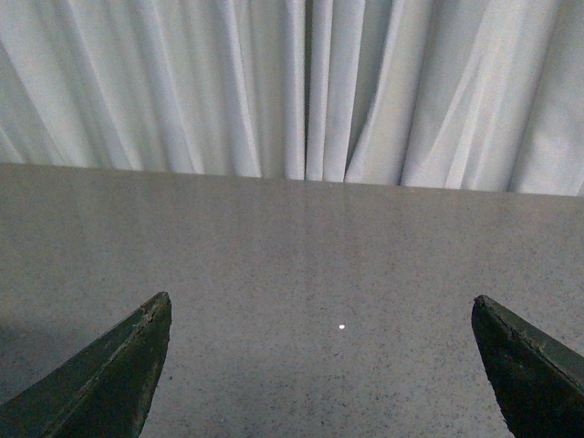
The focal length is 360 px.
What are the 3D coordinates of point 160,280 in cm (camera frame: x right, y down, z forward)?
(-16.1, 7.0, 44.2)

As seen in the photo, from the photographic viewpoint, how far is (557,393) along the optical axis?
0.07 meters

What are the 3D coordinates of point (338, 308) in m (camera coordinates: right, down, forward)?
(0.050, 0.093, 0.395)

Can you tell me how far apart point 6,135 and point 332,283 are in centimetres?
76.1

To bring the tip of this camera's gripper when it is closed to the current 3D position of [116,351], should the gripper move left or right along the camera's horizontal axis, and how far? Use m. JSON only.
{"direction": "left", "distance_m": 0.044}

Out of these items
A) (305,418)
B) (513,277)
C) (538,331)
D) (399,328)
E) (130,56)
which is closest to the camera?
(538,331)

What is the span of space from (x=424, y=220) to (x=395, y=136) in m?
0.16

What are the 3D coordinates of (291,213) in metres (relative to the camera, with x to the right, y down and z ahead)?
(-0.001, -0.016, 0.572)

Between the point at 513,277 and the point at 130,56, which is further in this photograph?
the point at 130,56

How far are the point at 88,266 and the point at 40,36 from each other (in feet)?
1.49

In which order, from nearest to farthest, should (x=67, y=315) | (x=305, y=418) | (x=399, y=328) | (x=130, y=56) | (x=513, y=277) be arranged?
(x=305, y=418) < (x=399, y=328) < (x=67, y=315) < (x=513, y=277) < (x=130, y=56)

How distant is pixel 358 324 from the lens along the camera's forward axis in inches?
14.77

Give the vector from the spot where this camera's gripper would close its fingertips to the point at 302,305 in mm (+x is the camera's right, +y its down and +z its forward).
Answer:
(3, 68, 301)

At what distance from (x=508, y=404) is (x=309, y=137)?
575mm

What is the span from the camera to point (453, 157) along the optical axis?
581mm

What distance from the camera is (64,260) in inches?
18.92

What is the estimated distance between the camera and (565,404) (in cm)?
6.9

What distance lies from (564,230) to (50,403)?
623mm

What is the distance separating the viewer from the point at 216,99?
2.110 feet

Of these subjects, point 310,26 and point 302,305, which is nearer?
point 302,305

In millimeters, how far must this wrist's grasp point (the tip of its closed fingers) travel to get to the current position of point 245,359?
268

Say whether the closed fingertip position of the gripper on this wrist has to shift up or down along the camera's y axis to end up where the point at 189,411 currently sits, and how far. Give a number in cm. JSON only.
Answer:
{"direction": "down", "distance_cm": 13.3}

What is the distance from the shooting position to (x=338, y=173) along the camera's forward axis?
64.9 centimetres

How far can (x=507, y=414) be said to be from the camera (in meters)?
0.09

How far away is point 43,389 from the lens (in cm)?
6.4

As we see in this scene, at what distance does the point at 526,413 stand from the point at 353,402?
24.8 centimetres
